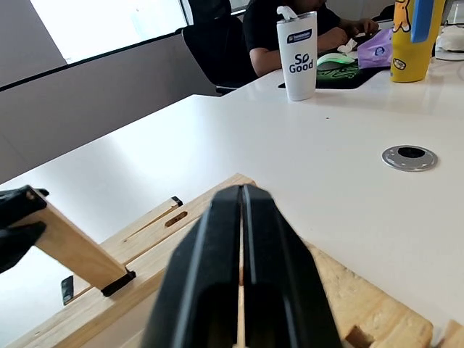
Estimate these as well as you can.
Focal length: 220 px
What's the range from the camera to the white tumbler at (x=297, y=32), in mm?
The white tumbler at (x=297, y=32) sits 461 millimeters from the camera.
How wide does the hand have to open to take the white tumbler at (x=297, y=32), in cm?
From the image, the width of the white tumbler at (x=297, y=32) is estimated at 7.8 centimeters.
